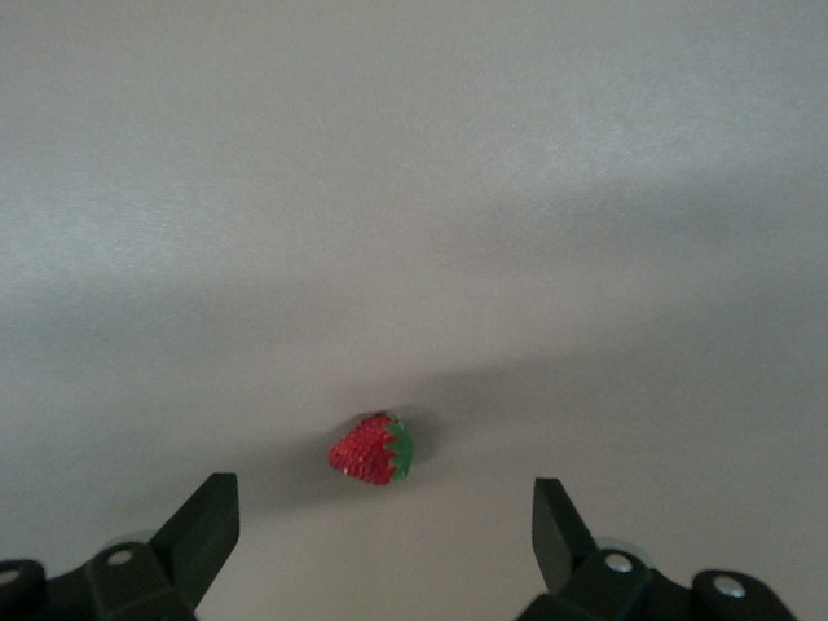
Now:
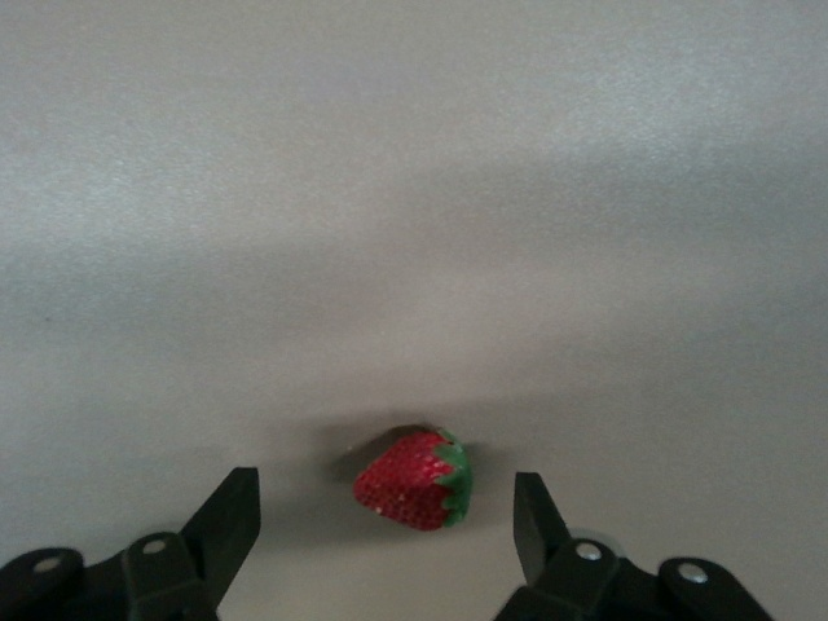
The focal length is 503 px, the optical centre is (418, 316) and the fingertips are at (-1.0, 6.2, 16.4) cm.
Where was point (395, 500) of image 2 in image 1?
[356, 463]
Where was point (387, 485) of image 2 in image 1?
[351, 453]
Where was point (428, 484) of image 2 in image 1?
[379, 450]
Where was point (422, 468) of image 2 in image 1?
[375, 439]
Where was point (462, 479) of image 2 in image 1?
[403, 445]
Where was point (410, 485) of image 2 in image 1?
[367, 452]
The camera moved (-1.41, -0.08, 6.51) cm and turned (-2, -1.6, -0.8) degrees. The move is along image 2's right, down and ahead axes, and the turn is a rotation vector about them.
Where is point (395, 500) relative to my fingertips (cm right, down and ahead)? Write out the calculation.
Match in image 1: (356, 463)
Lens distortion: small
Without the rotation = (356, 463) rotated by (2, 1.6, 0.8) degrees = (369, 443)
Parallax in y = 443 − 500 = -57 px
Pixels from centre = 443 − 316 = 127 px
Depth = (focal length × move down − pixels from centre × move ahead) ÷ parallax = (503 × (-0.08) − 127 × 6.51) ÷ (-57) = (-40.24 − 826.77) ÷ (-57) = -867.01 ÷ (-57) = 15.2 cm
Right of the camera = (x − centre x) × depth ÷ focal length = (395 − 418) × 15.2 ÷ 503 = -0.7 cm
Down from the camera = (y − centre y) × depth ÷ focal length = (500 − 316) × 15.2 ÷ 503 = 5.6 cm
Offset = (right, down, depth) − fingertips = (-0.7, 5.6, 15.2) − (-1.0, 6.2, 16.4) = (0.3, -0.6, -1.2) cm
Is that point where the fingertips would close? yes
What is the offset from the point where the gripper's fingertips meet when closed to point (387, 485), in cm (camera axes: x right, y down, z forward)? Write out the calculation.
Match in image 1: (351, 453)
Lens distortion: small
Without the rotation = (351, 453) rotated by (2, 1.6, 0.8) degrees = (364, 433)
Parallax in y = 433 − 485 = -52 px
Pixels from centre = 433 − 316 = 117 px
Depth = (focal length × move down − pixels from centre × move ahead) ÷ parallax = (503 × (-0.08) − 117 × 6.51) ÷ (-52) = (-40.24 − 761.67) ÷ (-52) = -801.91 ÷ (-52) = 15.4 cm
Right of the camera = (x − centre x) × depth ÷ focal length = (387 − 418) × 15.4 ÷ 503 = -0.9 cm
Down from the camera = (y − centre y) × depth ÷ focal length = (485 − 316) × 15.4 ÷ 503 = 5.2 cm
Offset = (right, down, depth) − fingertips = (-0.9, 5.2, 15.4) − (-1.0, 6.2, 16.4) = (0.1, -1.0, -1.0) cm
Is that point where the fingertips would close? maybe
